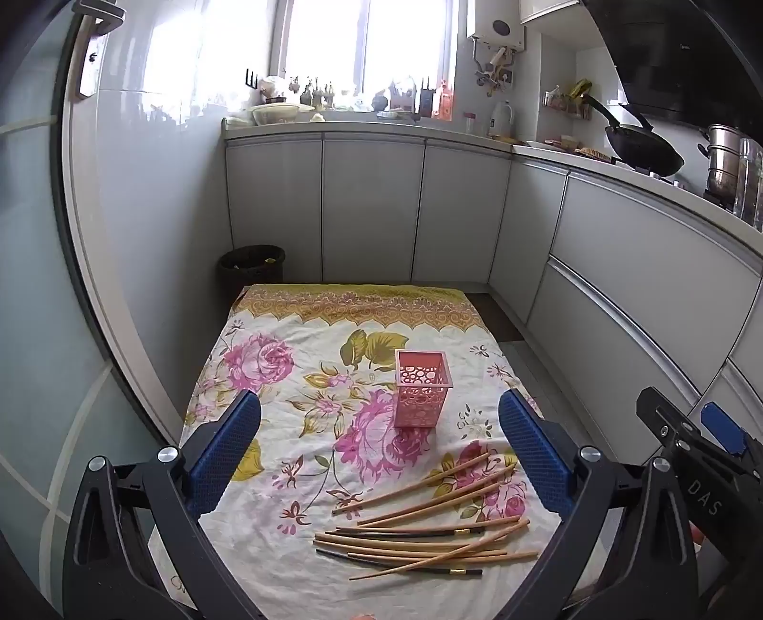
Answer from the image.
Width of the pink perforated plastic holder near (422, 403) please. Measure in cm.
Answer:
7 cm
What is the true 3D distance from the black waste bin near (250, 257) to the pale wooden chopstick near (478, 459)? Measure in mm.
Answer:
1083 mm
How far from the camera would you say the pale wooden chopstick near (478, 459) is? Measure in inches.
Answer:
15 in
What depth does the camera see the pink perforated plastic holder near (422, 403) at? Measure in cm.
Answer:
41 cm
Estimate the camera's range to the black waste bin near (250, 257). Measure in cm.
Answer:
110 cm
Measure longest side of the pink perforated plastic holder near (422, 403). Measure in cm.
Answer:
12 cm
